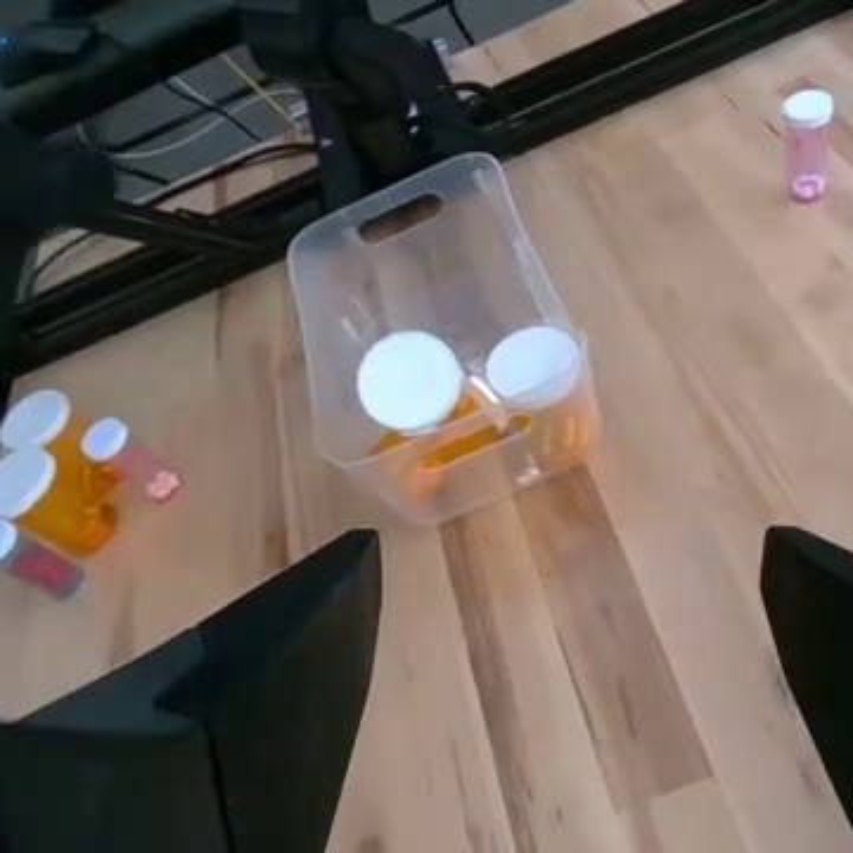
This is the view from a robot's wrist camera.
Up or down in the image to point at the small pink bottle @ (811, 105)?
(A) down
(B) up
(B) up
Question for the scene: gripper goes 80 centimetres ahead in its facing direction — is the small pink bottle @ (811, 105) still beyond it?
(A) Yes
(B) No
(B) No
Need to know: does aligning with the small pink bottle @ (811, 105) require a leftward move of the jaws?
(A) Yes
(B) No
(B) No
